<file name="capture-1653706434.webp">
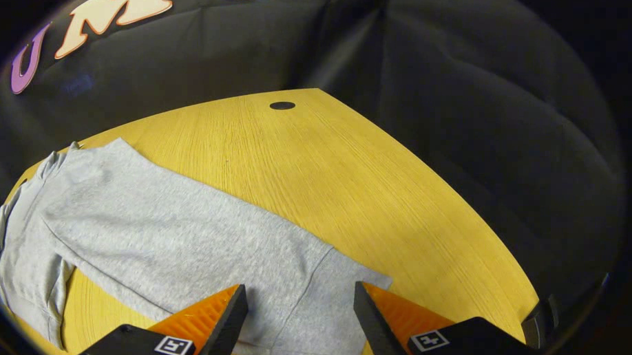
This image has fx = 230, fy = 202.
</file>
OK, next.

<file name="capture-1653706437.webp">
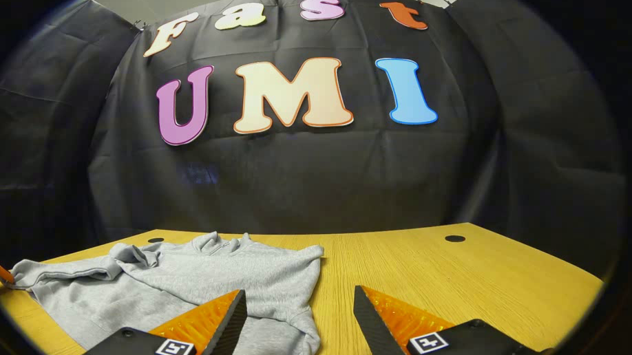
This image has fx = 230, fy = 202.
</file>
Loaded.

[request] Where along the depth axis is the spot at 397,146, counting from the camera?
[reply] It's 65.0 centimetres away.
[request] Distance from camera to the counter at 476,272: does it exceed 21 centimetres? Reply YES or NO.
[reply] YES
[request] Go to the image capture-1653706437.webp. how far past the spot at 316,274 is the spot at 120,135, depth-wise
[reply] Just about 32.4 centimetres.
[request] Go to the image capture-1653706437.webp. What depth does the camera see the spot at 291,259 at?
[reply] About 38.6 centimetres.
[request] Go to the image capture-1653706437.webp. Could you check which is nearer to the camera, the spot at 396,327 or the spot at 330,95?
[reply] That would be the spot at 396,327.
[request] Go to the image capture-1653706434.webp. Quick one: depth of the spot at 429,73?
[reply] The depth is 54.2 centimetres.
